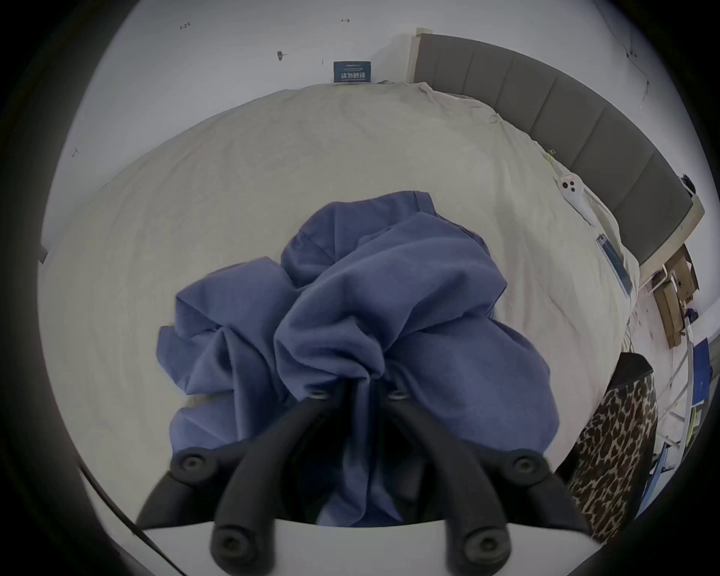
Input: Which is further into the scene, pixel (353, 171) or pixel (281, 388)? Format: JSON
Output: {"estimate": "pixel (353, 171)"}
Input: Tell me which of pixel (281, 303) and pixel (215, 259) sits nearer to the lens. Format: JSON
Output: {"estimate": "pixel (281, 303)"}
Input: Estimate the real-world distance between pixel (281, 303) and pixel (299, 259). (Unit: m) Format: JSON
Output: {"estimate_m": 0.066}
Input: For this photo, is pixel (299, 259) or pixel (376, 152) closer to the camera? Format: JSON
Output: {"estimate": "pixel (299, 259)"}
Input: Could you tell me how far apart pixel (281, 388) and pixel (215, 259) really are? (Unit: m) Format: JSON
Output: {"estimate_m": 0.155}
